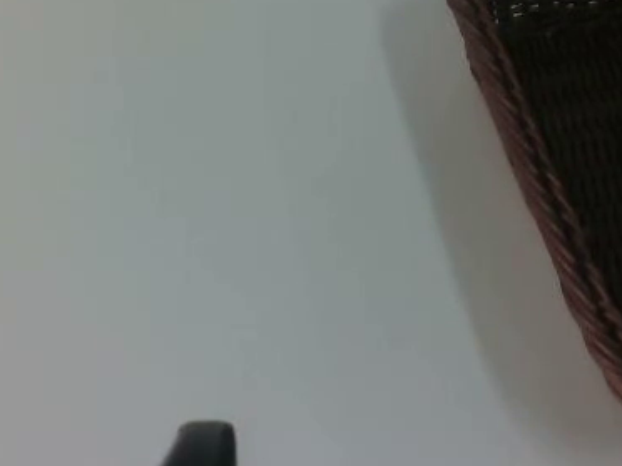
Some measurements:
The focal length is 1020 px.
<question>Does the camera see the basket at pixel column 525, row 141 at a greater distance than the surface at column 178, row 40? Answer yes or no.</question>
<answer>no</answer>
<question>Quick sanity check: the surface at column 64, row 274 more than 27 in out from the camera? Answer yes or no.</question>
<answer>no</answer>
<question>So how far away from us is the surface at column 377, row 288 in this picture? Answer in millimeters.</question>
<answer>The surface at column 377, row 288 sits about 482 mm away.</answer>
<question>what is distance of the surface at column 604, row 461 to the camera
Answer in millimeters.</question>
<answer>431 mm or so.</answer>
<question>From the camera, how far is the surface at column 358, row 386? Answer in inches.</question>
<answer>It's about 17.7 in away.</answer>
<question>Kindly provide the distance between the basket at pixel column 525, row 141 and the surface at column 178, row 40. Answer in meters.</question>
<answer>They're about 0.232 m apart.</answer>
